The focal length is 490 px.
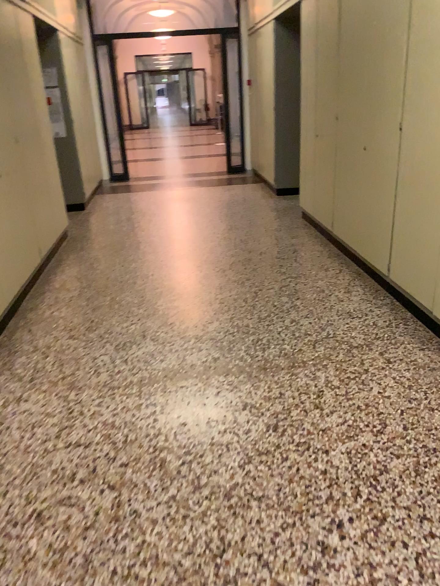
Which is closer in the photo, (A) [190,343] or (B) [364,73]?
(A) [190,343]

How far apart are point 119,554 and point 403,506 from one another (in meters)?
1.01

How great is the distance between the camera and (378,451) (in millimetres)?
2012

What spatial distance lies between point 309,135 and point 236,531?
3.87 m

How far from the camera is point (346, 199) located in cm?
414

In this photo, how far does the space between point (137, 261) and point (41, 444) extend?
2460 millimetres

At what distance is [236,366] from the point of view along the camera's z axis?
8.95 feet

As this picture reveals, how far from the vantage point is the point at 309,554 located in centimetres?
160

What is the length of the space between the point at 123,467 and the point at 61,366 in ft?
3.21

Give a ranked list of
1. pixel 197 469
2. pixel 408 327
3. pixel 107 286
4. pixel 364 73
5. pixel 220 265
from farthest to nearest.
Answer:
1. pixel 220 265
2. pixel 107 286
3. pixel 364 73
4. pixel 408 327
5. pixel 197 469

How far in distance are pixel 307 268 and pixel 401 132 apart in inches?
53.9

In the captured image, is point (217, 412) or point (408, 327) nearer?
point (217, 412)

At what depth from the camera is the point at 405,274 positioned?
3.15 meters

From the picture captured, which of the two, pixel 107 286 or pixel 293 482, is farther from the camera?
pixel 107 286

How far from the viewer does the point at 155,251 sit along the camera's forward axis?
15.2 feet

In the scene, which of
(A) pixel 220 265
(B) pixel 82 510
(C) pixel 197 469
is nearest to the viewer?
(B) pixel 82 510

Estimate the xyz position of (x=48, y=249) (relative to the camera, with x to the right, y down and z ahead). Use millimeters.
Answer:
(-1518, -330, 4332)

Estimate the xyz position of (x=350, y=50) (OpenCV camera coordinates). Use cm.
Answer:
(102, -183, 378)

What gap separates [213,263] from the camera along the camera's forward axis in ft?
14.1

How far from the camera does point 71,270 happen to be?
428 cm

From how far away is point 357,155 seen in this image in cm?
378

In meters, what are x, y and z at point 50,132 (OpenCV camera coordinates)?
(-1.67, -1.52, 4.82)

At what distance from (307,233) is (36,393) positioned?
319 cm
